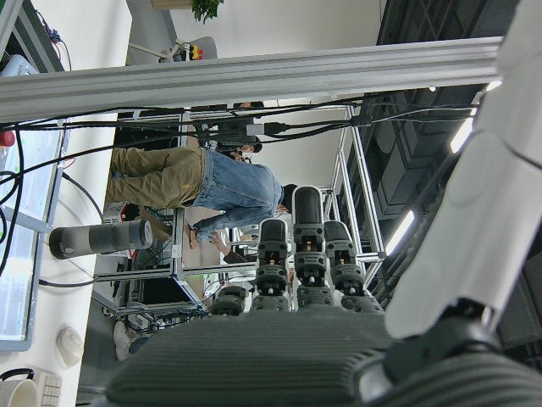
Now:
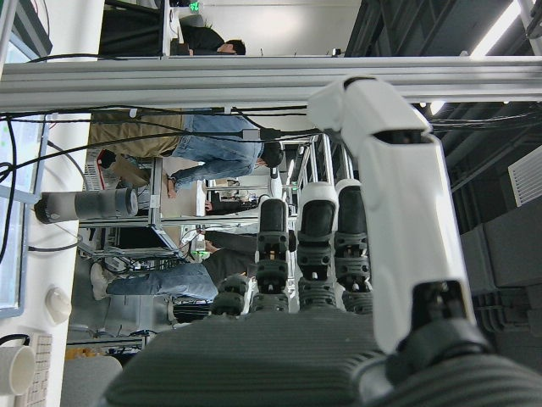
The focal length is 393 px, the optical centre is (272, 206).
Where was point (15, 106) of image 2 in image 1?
[24, 114]
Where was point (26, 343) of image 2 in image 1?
[30, 377]
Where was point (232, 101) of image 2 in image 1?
[235, 96]
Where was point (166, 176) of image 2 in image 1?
[188, 227]
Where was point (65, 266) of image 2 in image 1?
[79, 306]
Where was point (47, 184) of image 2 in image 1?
[64, 220]
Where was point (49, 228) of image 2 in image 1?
[64, 264]
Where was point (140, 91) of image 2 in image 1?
[143, 90]
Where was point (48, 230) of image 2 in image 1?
[63, 266]
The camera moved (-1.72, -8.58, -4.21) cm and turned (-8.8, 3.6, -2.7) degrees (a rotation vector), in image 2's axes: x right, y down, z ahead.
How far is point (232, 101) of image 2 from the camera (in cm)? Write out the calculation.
Match in image 1: (235, 96)
Lens distortion: small
Without the rotation = (235, 96) rotated by (8.8, -3.6, 2.7) degrees = (214, 24)
Parallax in y = 24 - 101 = -77 px
Pixels from centre = 24 - 206 = -182 px
Depth = (focal length * move down - pixels from centre * move ahead) / parallax = (393 * (-8.58) - (-182) * (-4.21)) / (-77) = (-3371.94 - 766.22) / (-77) = -4138.16 / (-77) = 53.7 cm
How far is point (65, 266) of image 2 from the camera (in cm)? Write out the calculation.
Match in image 1: (79, 306)
Lens distortion: small
Without the rotation = (79, 306) rotated by (8.8, -3.6, 2.7) degrees = (50, 236)
Parallax in y = 236 - 266 = -30 px
Pixels from centre = 236 - 206 = 30 px
Depth = (focal length * move down - pixels from centre * move ahead) / parallax = (393 * (-8.58) - 30 * (-4.21)) / (-30) = (-3371.94 - (-126.3)) / (-30) = -3245.64 / (-30) = 108.2 cm
